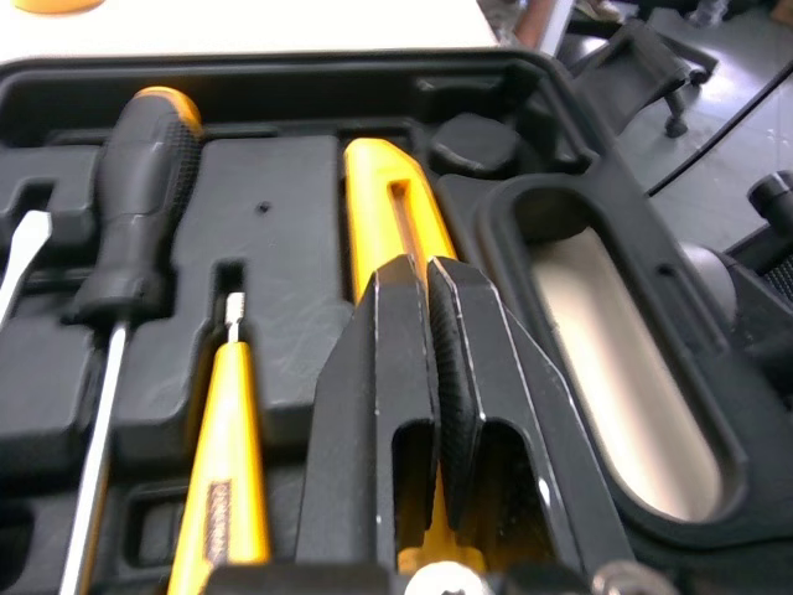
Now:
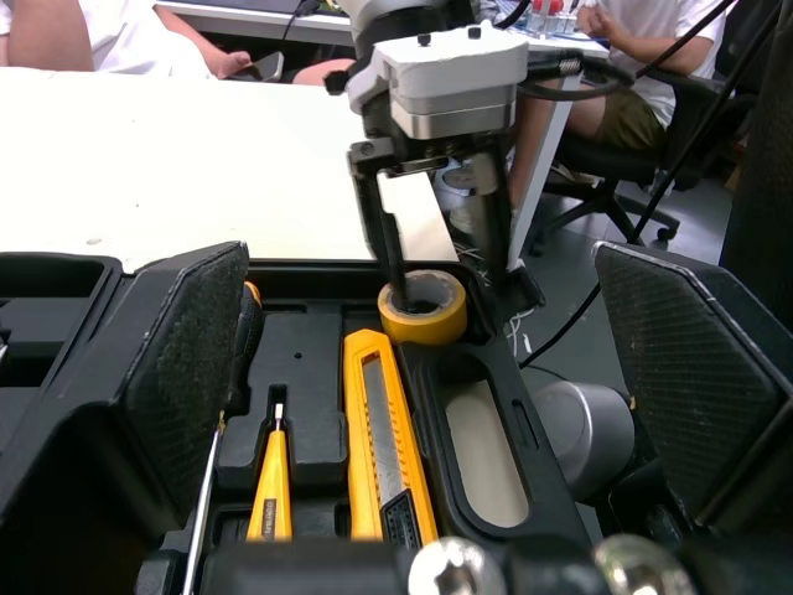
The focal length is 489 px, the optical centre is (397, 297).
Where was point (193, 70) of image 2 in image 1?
out of view
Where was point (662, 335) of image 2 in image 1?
on the gripper
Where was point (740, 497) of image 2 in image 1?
on the gripper
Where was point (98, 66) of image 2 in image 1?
out of view
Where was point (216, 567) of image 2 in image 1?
on the gripper
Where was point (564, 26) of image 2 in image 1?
out of view
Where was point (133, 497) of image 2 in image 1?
on the gripper
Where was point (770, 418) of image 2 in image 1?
on the gripper
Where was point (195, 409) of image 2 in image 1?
on the gripper
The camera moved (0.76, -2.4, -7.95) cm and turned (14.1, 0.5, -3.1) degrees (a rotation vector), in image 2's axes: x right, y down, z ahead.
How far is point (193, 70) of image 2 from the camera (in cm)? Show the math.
Same point in image 1: out of view, so can't triangulate
Depth by eye ≈ 91.6 cm
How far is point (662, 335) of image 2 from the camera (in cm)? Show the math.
Same point in image 1: it moves with the camera, so can't triangulate
Depth by eye ≈ 7.7 cm
